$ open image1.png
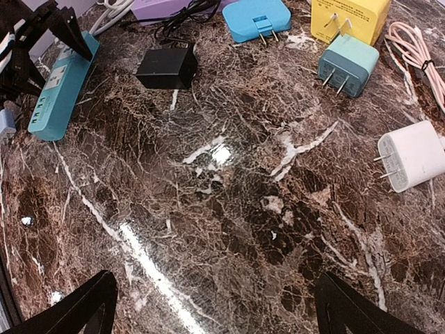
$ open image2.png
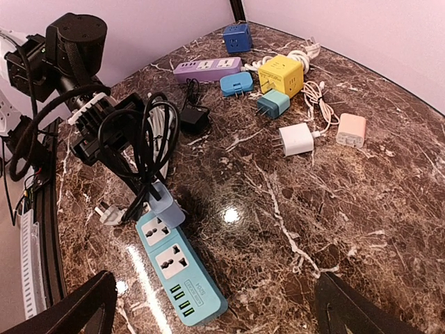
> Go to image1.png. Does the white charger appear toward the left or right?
Right.
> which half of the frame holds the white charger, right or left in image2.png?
Right.
